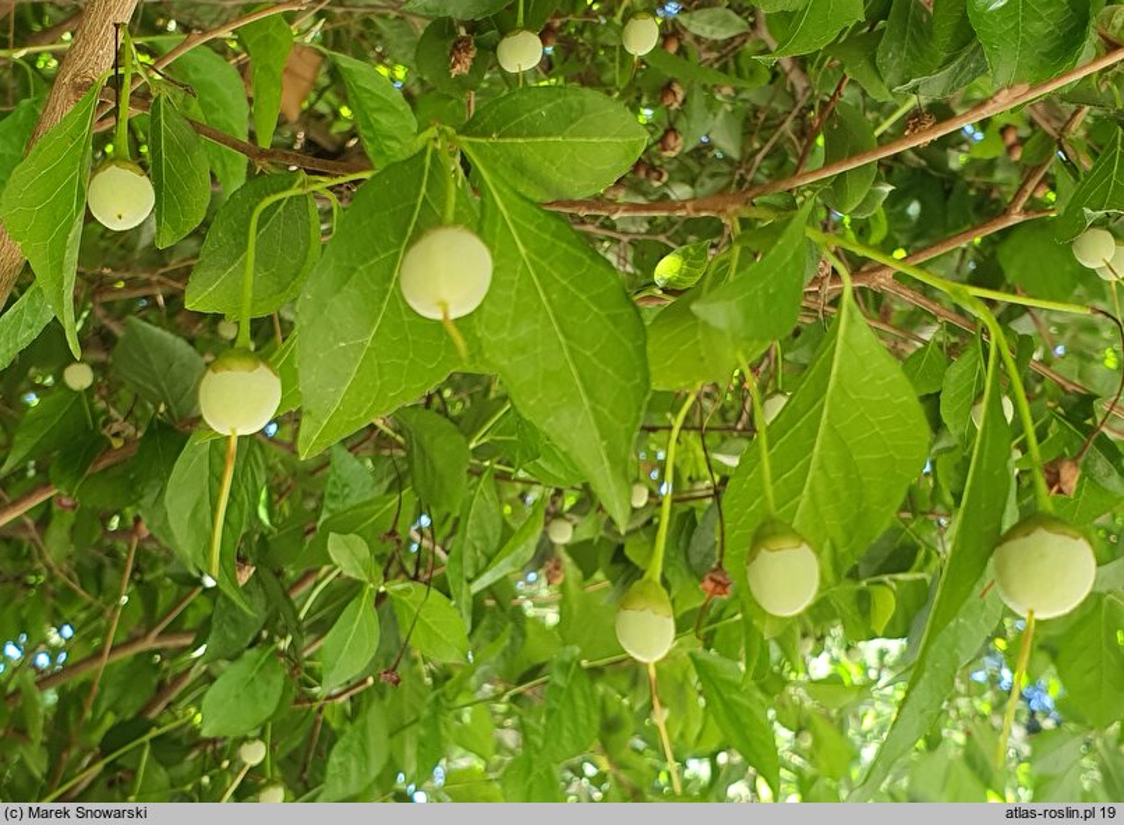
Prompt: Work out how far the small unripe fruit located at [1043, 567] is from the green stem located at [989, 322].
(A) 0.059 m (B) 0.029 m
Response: B

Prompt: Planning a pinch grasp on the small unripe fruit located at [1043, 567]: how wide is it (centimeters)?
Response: 1.0 cm

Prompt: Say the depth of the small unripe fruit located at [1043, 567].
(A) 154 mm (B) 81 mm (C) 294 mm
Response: A

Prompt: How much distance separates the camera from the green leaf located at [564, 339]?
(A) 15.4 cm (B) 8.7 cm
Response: A

